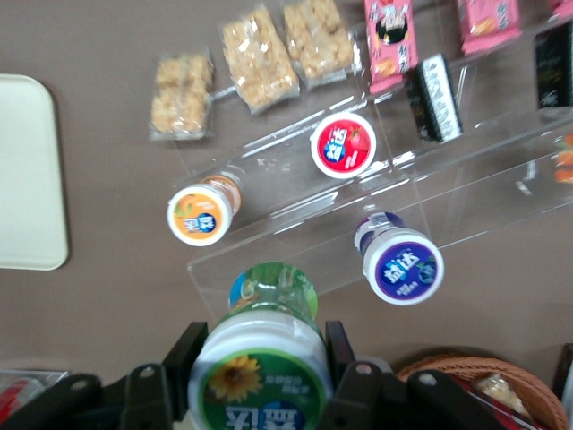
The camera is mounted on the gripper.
deeper of the green gum at (264, 362) and the spot at pixel (208, 97) - the spot at pixel (208, 97)
spatial distance the green gum at (264, 362) to the spot at pixel (208, 97) - 373mm
farthest of the spot at pixel (400, 67) and the spot at pixel (284, 406) - the spot at pixel (400, 67)
distance camera to the spot at pixel (405, 50) - 368mm
measured depth of the spot at pixel (31, 17) - 434mm
closest between the spot at pixel (49, 403) and the spot at pixel (474, 305) - the spot at pixel (49, 403)
